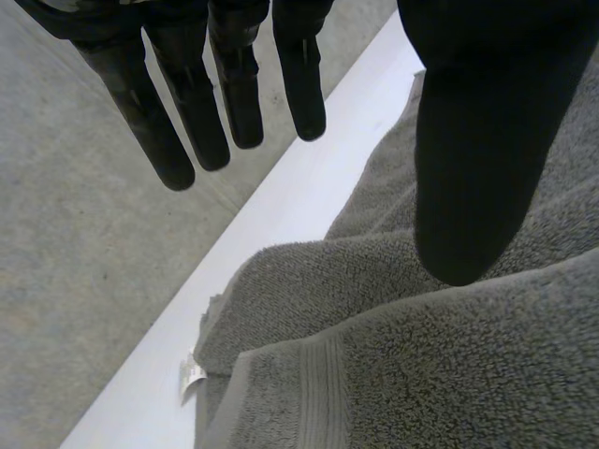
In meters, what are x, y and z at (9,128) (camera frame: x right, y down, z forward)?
(-0.374, -0.128, 0.469)

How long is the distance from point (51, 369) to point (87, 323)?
0.236 ft

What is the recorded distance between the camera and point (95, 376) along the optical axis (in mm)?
526

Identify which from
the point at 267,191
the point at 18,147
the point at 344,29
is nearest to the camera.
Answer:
the point at 18,147

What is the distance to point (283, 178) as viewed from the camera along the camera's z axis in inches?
24.09

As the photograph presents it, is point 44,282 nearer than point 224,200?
Yes

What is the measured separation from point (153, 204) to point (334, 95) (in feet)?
1.33

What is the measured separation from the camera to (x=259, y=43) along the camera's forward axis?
0.67 meters

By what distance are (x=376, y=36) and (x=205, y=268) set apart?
63.8cm

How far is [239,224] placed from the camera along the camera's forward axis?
0.60 meters

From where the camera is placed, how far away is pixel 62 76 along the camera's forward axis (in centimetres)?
50.0

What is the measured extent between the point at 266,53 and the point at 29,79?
0.38m

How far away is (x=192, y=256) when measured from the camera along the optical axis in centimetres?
60.3

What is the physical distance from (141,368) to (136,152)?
0.31 meters

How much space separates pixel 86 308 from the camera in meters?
0.52

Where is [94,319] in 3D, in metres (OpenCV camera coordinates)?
(-0.296, 0.132, 0.525)

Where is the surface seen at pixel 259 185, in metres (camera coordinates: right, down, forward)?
(-0.073, -0.076, 0.663)

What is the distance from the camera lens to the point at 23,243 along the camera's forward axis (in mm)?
478

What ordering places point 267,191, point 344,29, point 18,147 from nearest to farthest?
1. point 18,147
2. point 267,191
3. point 344,29

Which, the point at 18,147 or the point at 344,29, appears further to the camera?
the point at 344,29

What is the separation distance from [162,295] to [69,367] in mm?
153

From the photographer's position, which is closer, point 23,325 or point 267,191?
point 23,325

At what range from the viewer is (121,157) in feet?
1.78
